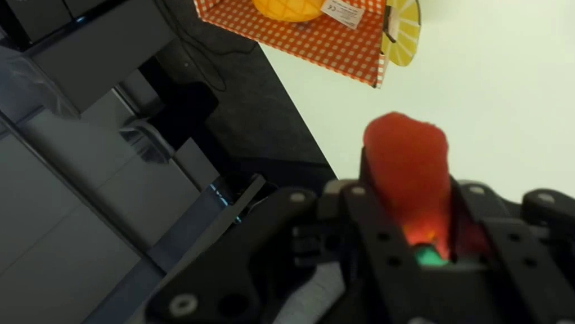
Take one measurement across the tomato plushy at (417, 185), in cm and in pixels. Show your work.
Real size ≈ 2.6 cm
Edge pixels: (375, 188), (450, 183)
Size in the image = √((450 - 375)² + (188 - 183)²) = 75 px
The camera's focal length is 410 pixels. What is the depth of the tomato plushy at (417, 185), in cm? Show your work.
Depth = focal length × real size / size in the image = 410 × 2.6 / 75 = 14.2 cm
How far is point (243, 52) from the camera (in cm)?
219.1
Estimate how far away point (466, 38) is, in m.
0.455
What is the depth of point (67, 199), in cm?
238.5
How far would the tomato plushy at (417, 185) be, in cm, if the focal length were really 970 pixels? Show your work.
Depth = focal length × real size / size in the image = 970 × 2.6 / 75 = 33.6 cm
